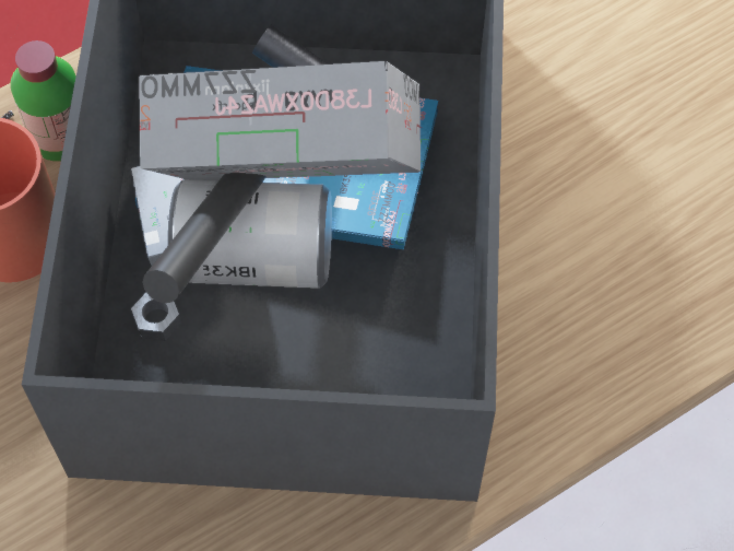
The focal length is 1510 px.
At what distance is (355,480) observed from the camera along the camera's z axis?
107.4 centimetres

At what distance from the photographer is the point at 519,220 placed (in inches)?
47.50

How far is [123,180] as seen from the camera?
1220mm

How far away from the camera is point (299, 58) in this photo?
117.8 cm

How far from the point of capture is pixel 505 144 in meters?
1.239

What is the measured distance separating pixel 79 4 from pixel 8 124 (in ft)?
2.267

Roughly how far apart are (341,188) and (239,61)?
6.96 inches

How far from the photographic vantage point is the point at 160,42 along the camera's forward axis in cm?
128.3

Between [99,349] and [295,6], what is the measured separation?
322 mm

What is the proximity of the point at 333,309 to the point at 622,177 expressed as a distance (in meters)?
0.261

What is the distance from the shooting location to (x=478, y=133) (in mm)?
1229

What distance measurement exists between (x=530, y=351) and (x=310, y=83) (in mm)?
298

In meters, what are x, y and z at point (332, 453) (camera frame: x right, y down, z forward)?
(-0.023, 0.121, 1.029)

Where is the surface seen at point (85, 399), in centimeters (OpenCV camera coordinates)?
(-18.1, 8.0, 97.0)

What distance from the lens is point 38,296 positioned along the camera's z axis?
3.228 feet

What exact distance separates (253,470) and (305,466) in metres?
0.040

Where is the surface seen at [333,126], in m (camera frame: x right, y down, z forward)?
(-0.021, -0.096, 0.975)

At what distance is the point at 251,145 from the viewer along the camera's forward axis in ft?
3.243
